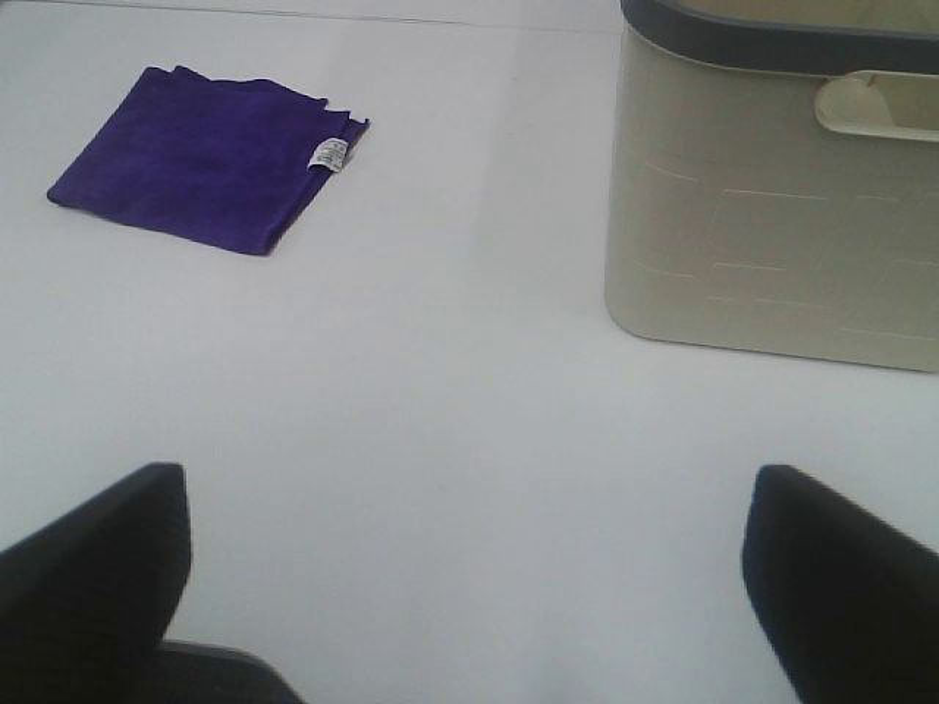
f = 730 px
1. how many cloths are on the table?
there's one cloth.
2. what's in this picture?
a folded purple cloth and a beige bin with a dark grey rim sit on a white surface, with the gripper's black fingers at the bottom edges.
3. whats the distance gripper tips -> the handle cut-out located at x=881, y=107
~11.3 inches
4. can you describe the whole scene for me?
it's a white tabletop with a folded purple cloth carrying a white tag at the upper left, and part of a beige plastic bin with a dark grey rim at the upper right. the middle of the table is empty. black gripper fingers poke in from the lower left and lower right.
